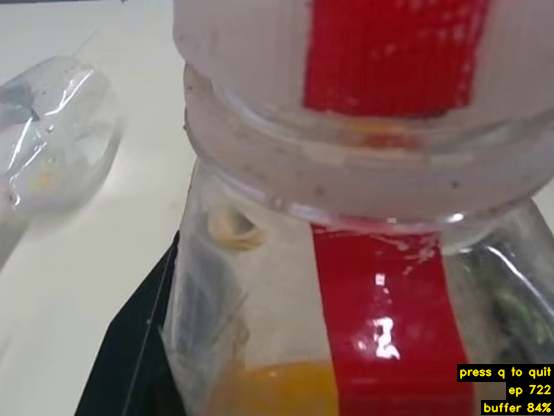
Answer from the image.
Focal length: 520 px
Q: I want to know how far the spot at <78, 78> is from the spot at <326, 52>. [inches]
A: 12 inches
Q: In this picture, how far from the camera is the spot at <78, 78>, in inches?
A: 13 inches
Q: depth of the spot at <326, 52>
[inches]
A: 3 inches
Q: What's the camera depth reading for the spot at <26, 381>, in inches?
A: 9 inches
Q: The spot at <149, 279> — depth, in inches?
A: 3 inches
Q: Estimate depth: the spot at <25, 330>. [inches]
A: 10 inches
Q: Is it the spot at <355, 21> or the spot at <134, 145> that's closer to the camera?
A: The spot at <355, 21>
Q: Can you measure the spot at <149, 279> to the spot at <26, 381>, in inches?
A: 7 inches
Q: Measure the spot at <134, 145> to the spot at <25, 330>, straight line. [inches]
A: 6 inches
